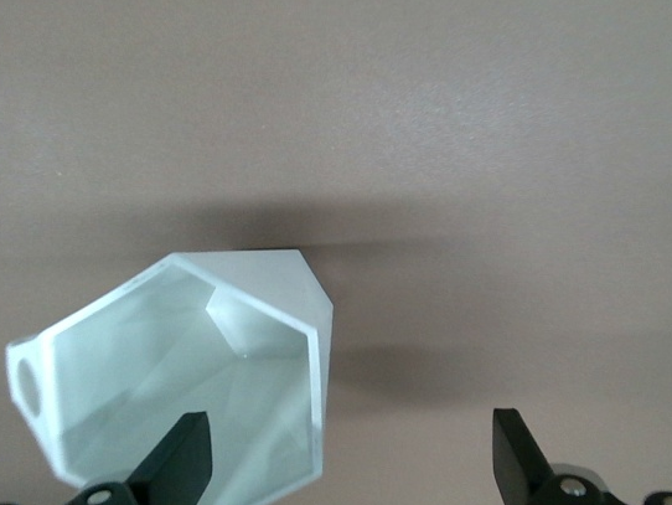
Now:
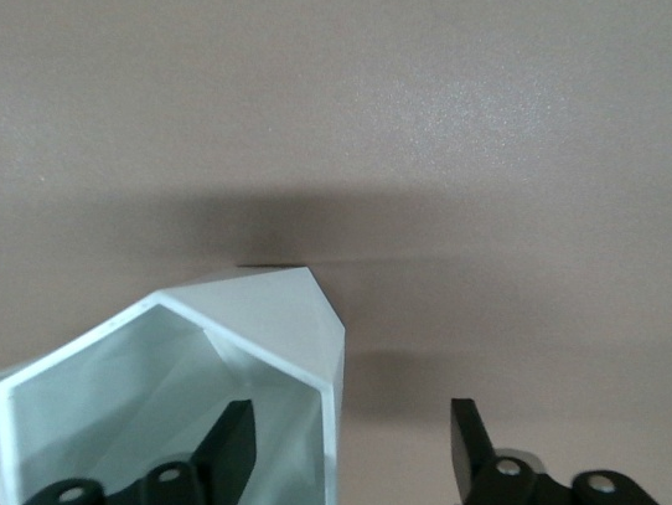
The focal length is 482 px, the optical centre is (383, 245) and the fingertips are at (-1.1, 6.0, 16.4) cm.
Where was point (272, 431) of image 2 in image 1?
[263, 401]
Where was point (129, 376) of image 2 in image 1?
[143, 340]
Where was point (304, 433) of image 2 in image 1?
[297, 398]
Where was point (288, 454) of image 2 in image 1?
[280, 417]
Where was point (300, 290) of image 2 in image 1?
[293, 266]
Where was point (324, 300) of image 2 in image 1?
[314, 279]
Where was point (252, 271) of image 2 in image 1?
[250, 250]
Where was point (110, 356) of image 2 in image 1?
[129, 320]
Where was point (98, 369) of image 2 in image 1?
[118, 331]
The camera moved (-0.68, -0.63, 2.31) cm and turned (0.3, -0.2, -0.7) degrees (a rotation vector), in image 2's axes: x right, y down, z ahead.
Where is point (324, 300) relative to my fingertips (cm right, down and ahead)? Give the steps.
Same point in image 1: (314, 279)
Lens distortion: small
Without the rotation = (314, 279) rotated by (-0.3, 0.2, 0.7) degrees = (315, 281)
Parallax in y = 281 - 300 = -19 px
Pixels from centre = 281 - 245 = 36 px
Depth = (focal length * move down - pixels from centre * move ahead) / parallax = (482 * (-0.63) - 36 * 2.31) / (-19) = (-303.66 - 83.16) / (-19) = -386.82 / (-19) = 20.4 cm
Right of the camera = (x - centre x) * depth / focal length = (324 - 383) * 20.4 / 482 = -2.5 cm
Down from the camera = (y - centre y) * depth / focal length = (300 - 245) * 20.4 / 482 = 2.3 cm
Offset = (right, down, depth) - fingertips = (-2.5, 2.3, 20.4) - (-1.1, 6.0, 16.4) = (-1.4, -3.7, 4.0) cm
Between the fingers? no
